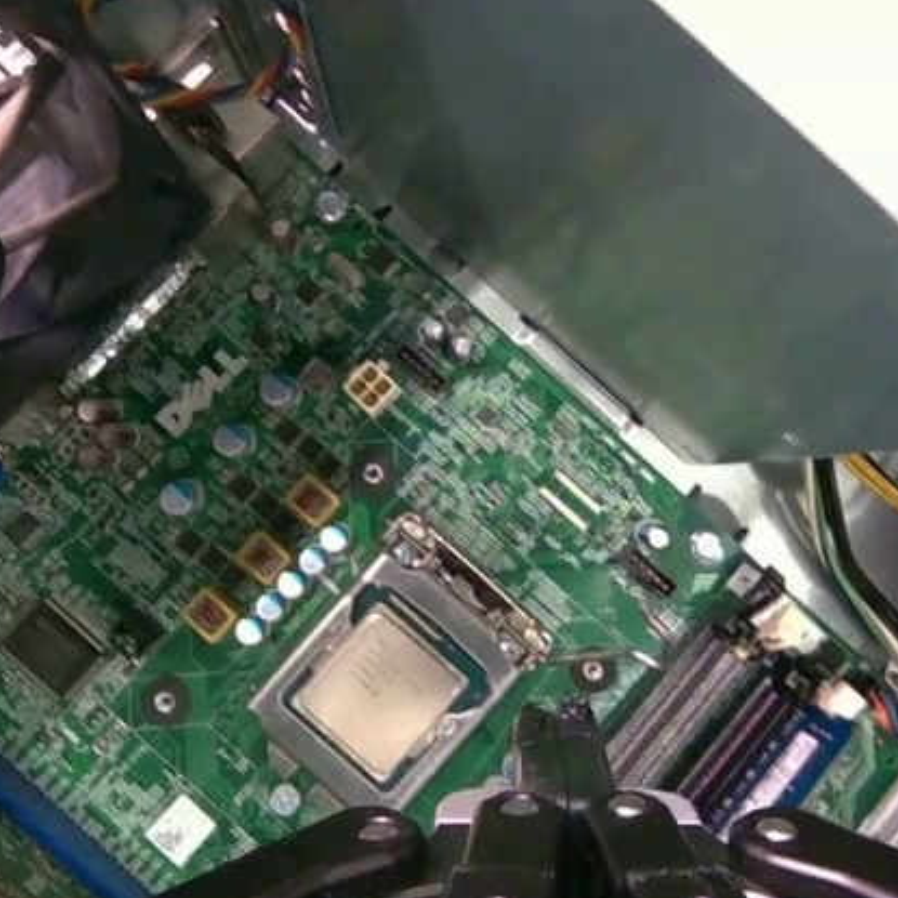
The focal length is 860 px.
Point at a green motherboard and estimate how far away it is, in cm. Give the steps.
Pixel: (295, 442)
Opposite edges: (81, 828), (517, 348)
Span in pixels = √((517 − 81)² + (828 − 348)²) = 648 px
Actual span ≈ 16.0 cm
Distance from the camera = focal length × actual span / span in pixels = 860 × 16.0 / 648 = 21.2 cm
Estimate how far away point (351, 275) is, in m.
0.223
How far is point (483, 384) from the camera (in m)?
0.225
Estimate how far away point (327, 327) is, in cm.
22.3
